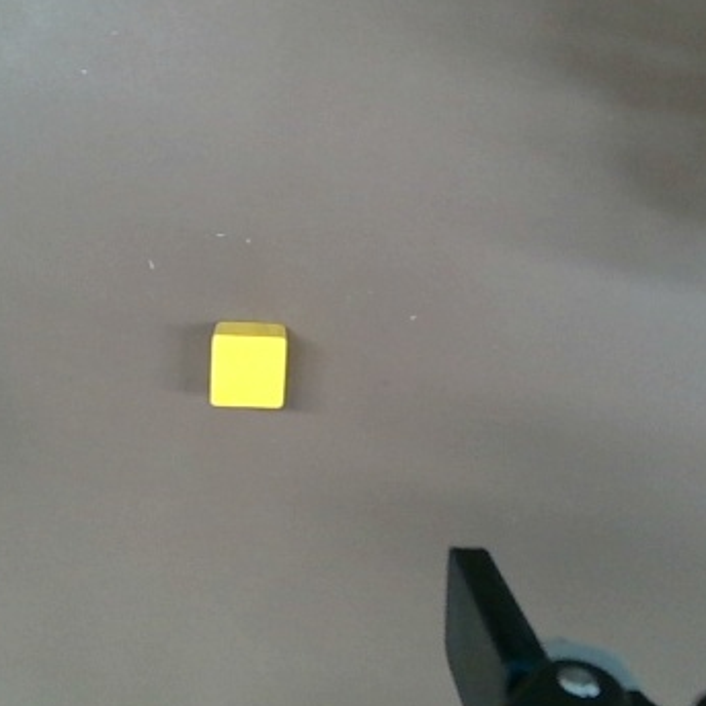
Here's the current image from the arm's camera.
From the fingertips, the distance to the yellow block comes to 36.6 centimetres.
